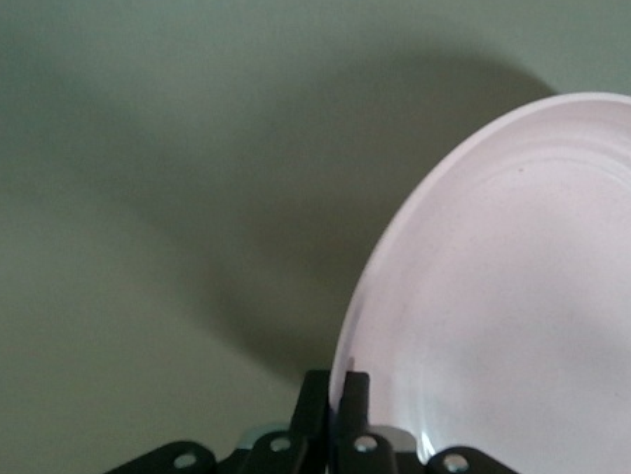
### Looking at this photo, what's the depth of the surface at [166, 143]?
approx. 25.1cm

### Compare the surface at [598, 321] with the surface at [20, 37]: which one is closer to the camera?
the surface at [598, 321]

### I want the one farther from the camera, the surface at [498, 156] or the surface at [211, 119].
the surface at [211, 119]

### which is nearer, the surface at [411, 309] or the surface at [279, 312]
the surface at [411, 309]

### Can you estimate how far the surface at [166, 143] is from the surface at [411, 309]?
approx. 14.6cm

